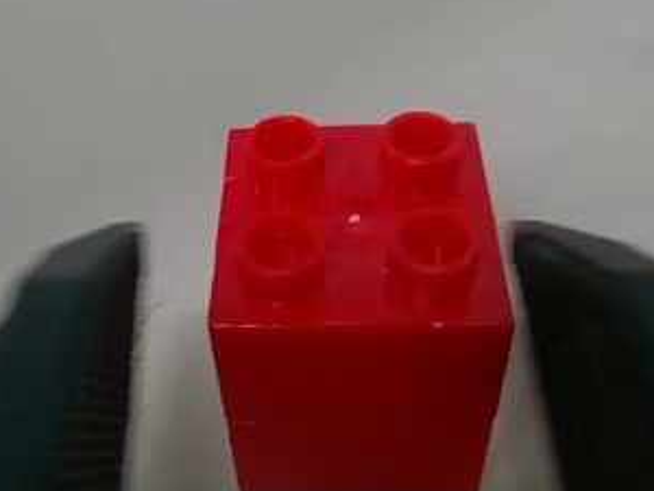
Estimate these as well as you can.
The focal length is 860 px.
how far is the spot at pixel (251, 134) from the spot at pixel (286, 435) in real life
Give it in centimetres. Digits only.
3.5
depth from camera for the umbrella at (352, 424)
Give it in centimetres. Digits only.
not in the image
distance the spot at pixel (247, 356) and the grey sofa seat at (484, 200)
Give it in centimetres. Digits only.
not in frame
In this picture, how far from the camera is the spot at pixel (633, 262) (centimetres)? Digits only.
9.4
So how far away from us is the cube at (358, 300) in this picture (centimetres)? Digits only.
9.1
